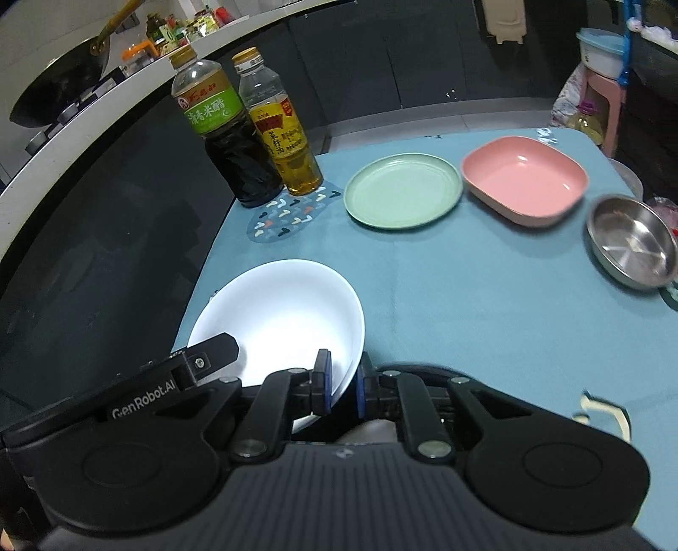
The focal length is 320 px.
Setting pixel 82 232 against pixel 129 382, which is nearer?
pixel 129 382

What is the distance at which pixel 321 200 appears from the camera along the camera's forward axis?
0.405m

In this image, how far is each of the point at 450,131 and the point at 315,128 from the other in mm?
634

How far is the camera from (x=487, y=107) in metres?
1.271

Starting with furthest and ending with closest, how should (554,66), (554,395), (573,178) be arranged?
(554,66)
(573,178)
(554,395)

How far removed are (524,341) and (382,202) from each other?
224mm

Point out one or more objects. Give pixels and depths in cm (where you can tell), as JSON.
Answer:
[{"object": "white bowl", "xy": [288, 309], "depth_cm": 17.7}, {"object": "green plate", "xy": [402, 190], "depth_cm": 36.6}, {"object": "pink square dish", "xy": [525, 178], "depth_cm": 31.9}, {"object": "dark vinegar bottle", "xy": [229, 140], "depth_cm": 36.3}, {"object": "steel bowl", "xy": [631, 246]}, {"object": "yellow oil bottle", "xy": [284, 135], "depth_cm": 35.3}]

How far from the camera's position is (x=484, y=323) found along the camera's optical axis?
0.798 feet

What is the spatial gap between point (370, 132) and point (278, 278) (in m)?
1.505

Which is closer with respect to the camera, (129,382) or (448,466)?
(448,466)

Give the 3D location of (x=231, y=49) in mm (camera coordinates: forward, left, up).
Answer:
(642, 300, 627)

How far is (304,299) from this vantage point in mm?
172

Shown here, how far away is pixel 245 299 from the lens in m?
0.176

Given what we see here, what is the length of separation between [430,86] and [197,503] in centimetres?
159.2

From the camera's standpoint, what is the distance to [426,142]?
418 millimetres

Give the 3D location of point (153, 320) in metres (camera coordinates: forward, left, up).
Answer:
(0.425, 0.293, -0.061)

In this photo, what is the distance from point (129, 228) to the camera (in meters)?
0.391

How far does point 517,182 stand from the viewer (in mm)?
320
